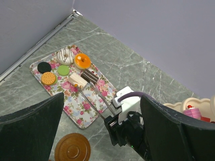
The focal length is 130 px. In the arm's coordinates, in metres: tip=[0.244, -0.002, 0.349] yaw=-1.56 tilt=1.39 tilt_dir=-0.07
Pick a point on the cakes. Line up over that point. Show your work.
Cakes: pixel (82, 61)
Where the gripper would land: (62, 131)
Offset right in the picture ≈ 0.027 m
Offset up in the picture ≈ 0.269 m
Picture right, in the arm's axes = (cos(yaw), sin(yaw)) = (cos(-1.56), sin(-1.56)) = (0.011, -1.000)
Picture up, in the arm's axes = (-sin(yaw), cos(yaw)) = (1.000, 0.011)
Move = offset right · picture right + offset up · picture up = 0.027 · (0.011, -1.000) + 0.269 · (1.000, 0.011) = (0.269, -0.024) m
New position = tip + move = (0.244, -0.002) + (0.269, -0.024) = (0.513, -0.026) m
Distance to move = √(0.269² + (-0.024)²) = 0.270 m
Lined up before the move (within 0.02 m)? 0.270 ≥ 0.02, so no
